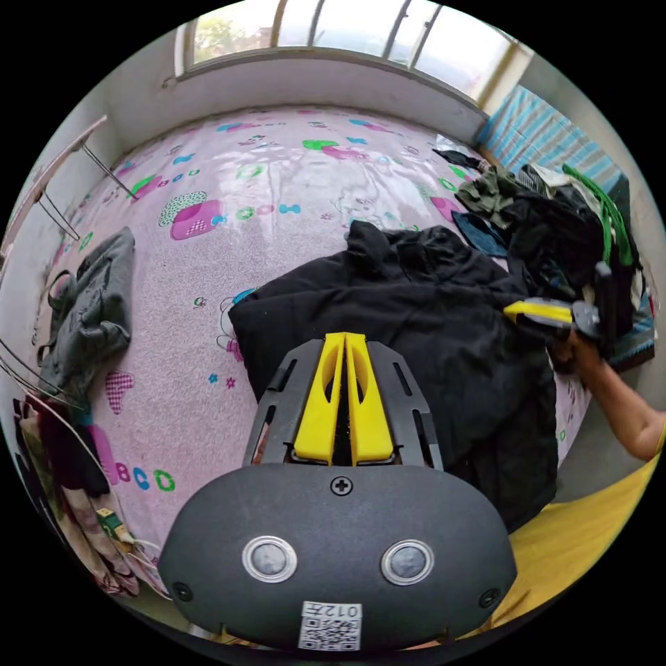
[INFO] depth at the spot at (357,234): 30.0 centimeters
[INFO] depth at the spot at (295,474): 4.9 centimeters
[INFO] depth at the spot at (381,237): 31.0 centimeters
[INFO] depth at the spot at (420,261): 32.4 centimeters
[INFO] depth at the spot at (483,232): 50.1 centimeters
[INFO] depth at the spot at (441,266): 32.9 centimeters
